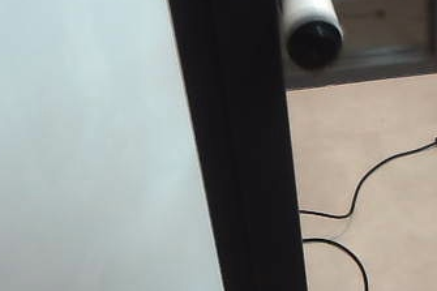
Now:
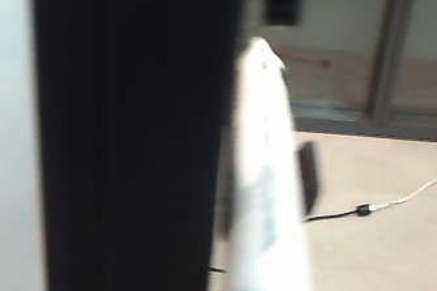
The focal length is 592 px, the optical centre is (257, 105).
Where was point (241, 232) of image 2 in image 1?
out of view
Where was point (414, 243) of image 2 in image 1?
out of view
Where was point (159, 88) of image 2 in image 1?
out of view
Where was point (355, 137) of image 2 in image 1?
[423, 77]
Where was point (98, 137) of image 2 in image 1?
out of view
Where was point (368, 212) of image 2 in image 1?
out of view
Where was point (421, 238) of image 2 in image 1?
out of view
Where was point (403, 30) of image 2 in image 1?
out of view
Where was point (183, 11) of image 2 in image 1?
out of view
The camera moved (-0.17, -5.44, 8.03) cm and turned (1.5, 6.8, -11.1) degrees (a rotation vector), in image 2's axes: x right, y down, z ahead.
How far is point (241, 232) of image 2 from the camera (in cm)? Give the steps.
Same point in image 1: out of view, so can't triangulate
Estimated depth ≈ 10.6 cm
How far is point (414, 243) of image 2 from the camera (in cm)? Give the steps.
Same point in image 1: out of view, so can't triangulate
Estimated depth ≈ 133.6 cm
